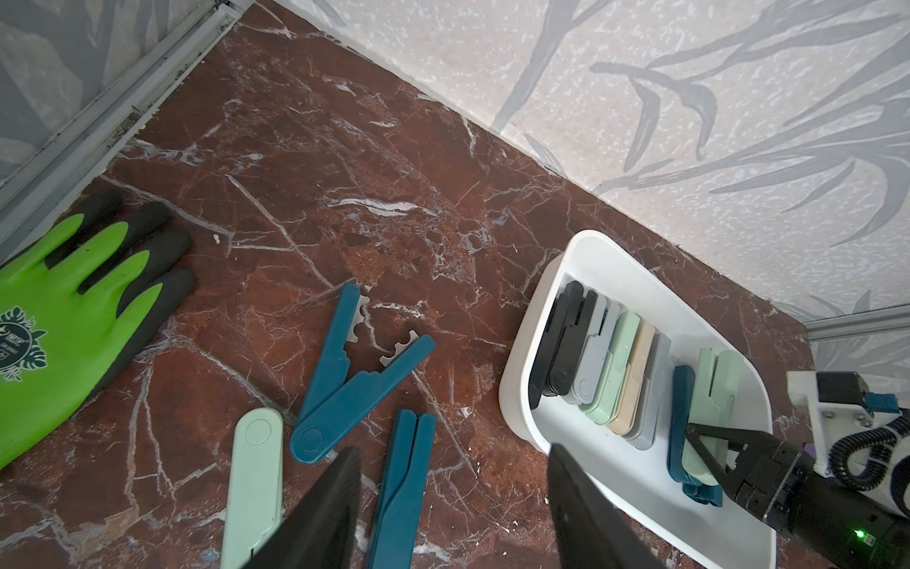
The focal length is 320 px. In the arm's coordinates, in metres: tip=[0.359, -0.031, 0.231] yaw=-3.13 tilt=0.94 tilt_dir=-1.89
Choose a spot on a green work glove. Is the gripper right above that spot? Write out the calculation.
Green work glove: pixel (83, 309)
Where the gripper would land: (353, 439)
Error right in the picture ≈ -0.194 m
Error up in the picture ≈ 0.079 m
Picture right, in the arm's axes = (cos(yaw), sin(yaw)) = (cos(-3.13), sin(-3.13)) = (-1.000, -0.012)
Picture up, in the arm's axes = (-sin(yaw), cos(yaw)) = (0.012, -1.000)
Move = error right · picture right + error up · picture up = -0.194 · (-1.000, -0.012) + 0.079 · (0.012, -1.000) = (0.195, -0.077) m
New position = tip + move = (0.359, -0.031) + (0.195, -0.077) = (0.554, -0.108) m
Length of the move = √(0.195² + (-0.077)²) = 0.210 m
Lined up (within 0.02 m)? 0.210 ≥ 0.02, so no
